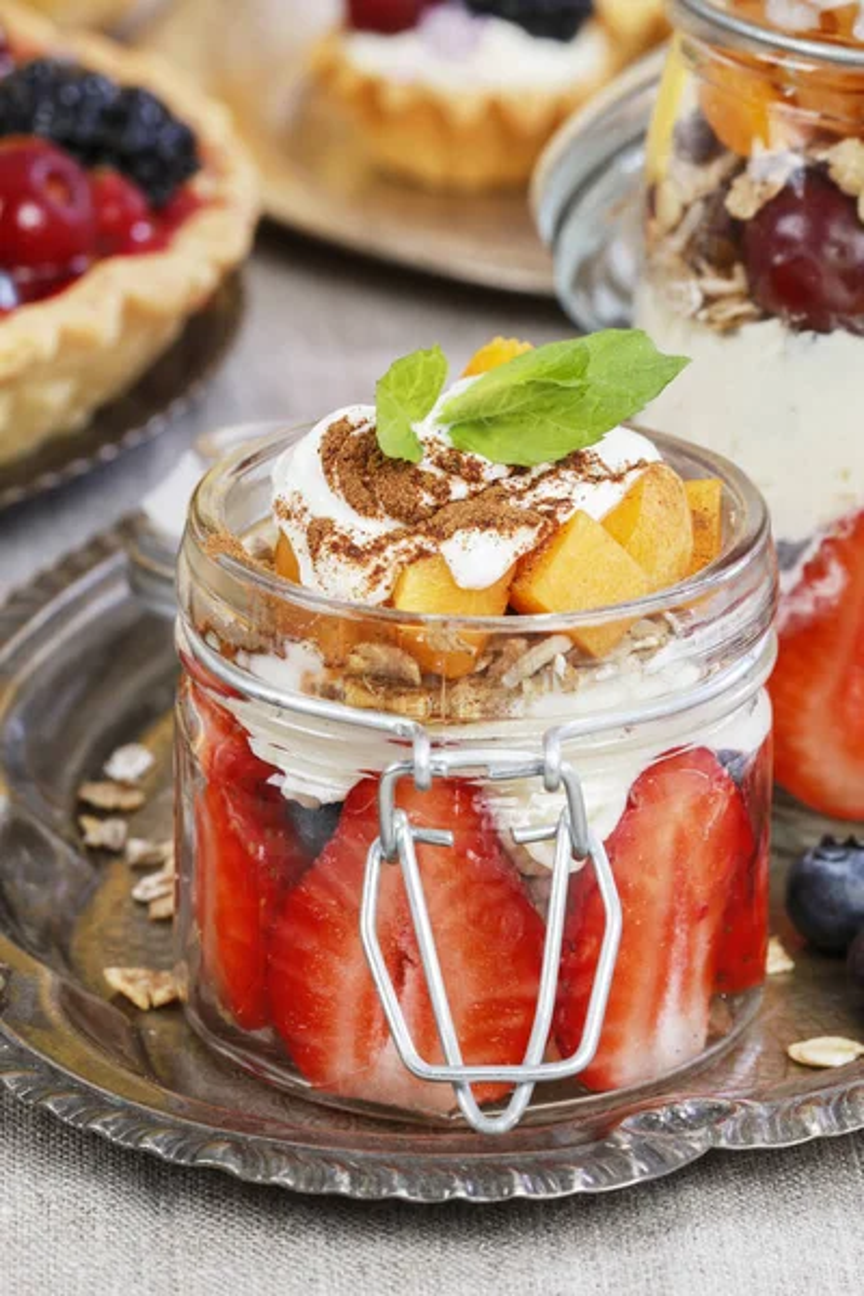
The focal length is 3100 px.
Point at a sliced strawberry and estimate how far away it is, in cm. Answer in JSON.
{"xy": [657, 921], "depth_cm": 43.4}
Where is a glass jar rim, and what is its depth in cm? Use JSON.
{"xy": [510, 623], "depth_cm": 40.8}
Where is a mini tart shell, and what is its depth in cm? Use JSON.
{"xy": [452, 122], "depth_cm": 75.9}
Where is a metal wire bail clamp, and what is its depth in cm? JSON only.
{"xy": [551, 955], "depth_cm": 41.1}
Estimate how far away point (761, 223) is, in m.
0.476
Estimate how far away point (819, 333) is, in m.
0.480
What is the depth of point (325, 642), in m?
0.419
